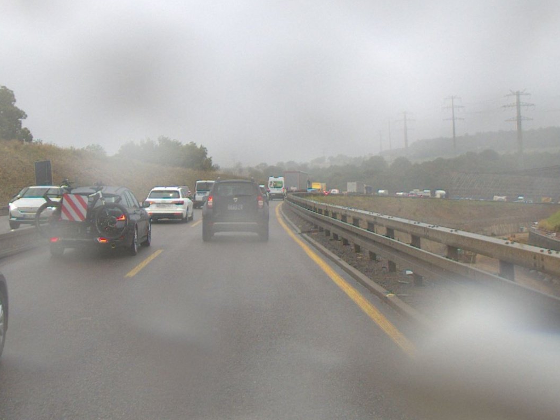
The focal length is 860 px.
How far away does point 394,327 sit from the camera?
29.9 ft

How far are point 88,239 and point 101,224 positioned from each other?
0.37m

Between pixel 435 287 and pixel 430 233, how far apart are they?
3.33 feet

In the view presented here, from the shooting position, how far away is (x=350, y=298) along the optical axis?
38.0 ft

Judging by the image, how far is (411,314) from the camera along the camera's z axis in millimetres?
9820

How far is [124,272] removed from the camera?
1657 cm

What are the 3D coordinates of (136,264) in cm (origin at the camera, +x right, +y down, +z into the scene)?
(-275, 99, 1640)

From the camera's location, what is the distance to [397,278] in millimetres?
12978

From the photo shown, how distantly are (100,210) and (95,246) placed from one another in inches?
29.6

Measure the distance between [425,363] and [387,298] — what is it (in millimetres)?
3749

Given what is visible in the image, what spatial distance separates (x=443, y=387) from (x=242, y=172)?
1616cm

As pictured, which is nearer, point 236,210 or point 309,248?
point 309,248

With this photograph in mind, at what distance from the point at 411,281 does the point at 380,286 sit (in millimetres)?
656

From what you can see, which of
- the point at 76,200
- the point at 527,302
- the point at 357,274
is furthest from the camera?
the point at 76,200

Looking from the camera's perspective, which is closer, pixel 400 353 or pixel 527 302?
pixel 527 302

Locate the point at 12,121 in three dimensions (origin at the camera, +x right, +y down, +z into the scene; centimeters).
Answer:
(-508, -159, 1609)

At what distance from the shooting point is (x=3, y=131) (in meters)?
16.0

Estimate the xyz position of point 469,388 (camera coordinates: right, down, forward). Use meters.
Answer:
(1.45, 1.30, 6.67)

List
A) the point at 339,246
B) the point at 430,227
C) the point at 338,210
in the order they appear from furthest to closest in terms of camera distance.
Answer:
1. the point at 338,210
2. the point at 339,246
3. the point at 430,227

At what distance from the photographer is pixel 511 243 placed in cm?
814

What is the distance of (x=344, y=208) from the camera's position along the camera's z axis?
1971 cm

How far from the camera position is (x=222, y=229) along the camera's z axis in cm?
2251

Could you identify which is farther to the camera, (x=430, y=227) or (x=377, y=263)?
(x=377, y=263)
